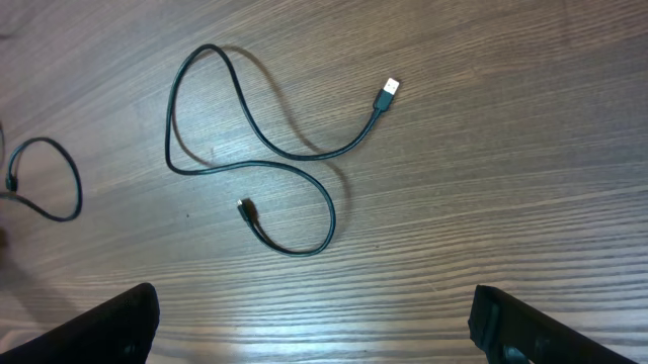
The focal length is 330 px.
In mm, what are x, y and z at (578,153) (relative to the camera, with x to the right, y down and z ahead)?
(223, -24, 281)

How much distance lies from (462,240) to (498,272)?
4.5cm

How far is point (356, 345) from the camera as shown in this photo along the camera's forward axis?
37.3 cm

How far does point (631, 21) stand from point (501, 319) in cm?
31.3

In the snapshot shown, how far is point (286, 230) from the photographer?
38.4 centimetres

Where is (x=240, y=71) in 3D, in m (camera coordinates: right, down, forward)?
(-0.093, -0.127, 0.379)

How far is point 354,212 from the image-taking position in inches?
13.93

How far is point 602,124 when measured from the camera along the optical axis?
0.897 feet

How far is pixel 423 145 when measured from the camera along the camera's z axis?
1.059 ft

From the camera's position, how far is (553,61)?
279 millimetres

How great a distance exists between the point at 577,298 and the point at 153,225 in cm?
49.2

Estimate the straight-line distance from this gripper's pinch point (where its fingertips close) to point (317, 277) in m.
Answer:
0.29

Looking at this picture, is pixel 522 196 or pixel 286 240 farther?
pixel 286 240

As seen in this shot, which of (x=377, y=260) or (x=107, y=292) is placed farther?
(x=107, y=292)

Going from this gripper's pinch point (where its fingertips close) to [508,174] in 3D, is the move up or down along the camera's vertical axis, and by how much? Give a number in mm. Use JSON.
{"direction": "up", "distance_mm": 41}

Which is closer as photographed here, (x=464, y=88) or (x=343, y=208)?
(x=464, y=88)

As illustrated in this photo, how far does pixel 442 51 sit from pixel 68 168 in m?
0.54

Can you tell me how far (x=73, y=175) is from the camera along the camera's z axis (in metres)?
0.49

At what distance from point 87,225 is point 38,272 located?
0.521 feet

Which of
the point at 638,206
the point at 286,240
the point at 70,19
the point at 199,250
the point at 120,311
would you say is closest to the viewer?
the point at 120,311

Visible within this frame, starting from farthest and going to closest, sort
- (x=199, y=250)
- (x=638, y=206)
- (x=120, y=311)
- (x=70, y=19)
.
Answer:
(x=70, y=19)
(x=199, y=250)
(x=638, y=206)
(x=120, y=311)

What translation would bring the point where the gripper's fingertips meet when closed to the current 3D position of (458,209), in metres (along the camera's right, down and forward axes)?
(0.134, -0.007, 0.224)

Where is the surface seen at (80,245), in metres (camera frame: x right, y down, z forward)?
(-0.375, 0.100, 0.508)

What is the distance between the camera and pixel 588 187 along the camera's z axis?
0.925ft

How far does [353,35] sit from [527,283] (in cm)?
29.4

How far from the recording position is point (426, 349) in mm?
347

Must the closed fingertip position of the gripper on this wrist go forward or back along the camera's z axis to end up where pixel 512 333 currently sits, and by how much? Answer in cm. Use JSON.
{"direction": "back", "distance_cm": 1.7}
